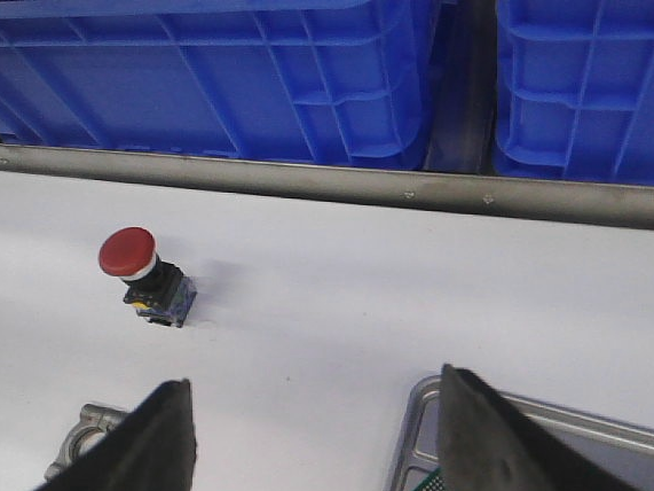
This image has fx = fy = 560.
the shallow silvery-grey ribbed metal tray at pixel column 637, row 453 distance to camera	0.300 m
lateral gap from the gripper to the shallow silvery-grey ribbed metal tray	0.171 m right
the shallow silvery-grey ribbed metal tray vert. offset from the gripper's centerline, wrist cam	0.129 m down
